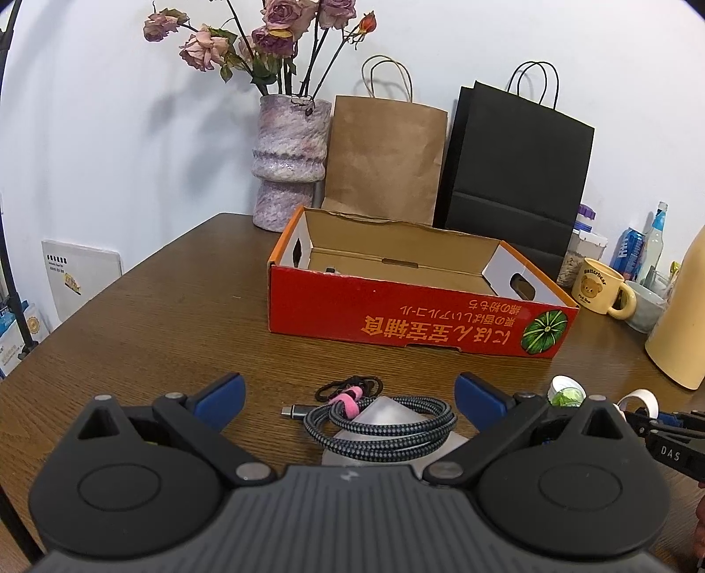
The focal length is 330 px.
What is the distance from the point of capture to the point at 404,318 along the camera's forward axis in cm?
30.0

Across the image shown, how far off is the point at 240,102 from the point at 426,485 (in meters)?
0.718

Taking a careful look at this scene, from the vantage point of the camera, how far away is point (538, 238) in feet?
1.738

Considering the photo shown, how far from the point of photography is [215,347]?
27.5cm

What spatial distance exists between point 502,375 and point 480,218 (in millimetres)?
321

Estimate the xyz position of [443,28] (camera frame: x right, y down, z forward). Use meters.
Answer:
(0.180, -0.520, 0.468)

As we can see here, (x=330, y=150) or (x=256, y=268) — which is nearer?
(x=256, y=268)

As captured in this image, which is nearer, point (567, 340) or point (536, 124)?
point (567, 340)

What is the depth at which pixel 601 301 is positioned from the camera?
1.582 ft

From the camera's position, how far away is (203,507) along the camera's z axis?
45 millimetres

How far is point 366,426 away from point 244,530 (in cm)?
12.4

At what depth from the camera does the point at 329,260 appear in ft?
1.606

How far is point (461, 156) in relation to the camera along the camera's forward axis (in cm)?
49.0

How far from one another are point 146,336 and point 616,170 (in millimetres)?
930

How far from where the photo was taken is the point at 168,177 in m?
0.652

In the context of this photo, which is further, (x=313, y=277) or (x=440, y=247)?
(x=440, y=247)

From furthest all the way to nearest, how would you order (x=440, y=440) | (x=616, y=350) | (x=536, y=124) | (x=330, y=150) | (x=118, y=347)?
(x=330, y=150), (x=536, y=124), (x=616, y=350), (x=118, y=347), (x=440, y=440)

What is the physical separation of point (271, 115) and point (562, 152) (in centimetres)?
51.0

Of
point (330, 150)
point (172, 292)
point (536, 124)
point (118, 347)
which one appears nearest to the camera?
point (118, 347)

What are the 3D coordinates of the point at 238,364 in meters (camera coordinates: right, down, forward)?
(-0.095, 0.059, 0.263)

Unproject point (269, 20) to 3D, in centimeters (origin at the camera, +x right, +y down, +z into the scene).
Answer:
(-11.2, -37.7, 32.6)

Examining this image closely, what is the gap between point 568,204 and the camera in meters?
0.495

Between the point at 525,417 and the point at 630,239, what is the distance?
0.822m
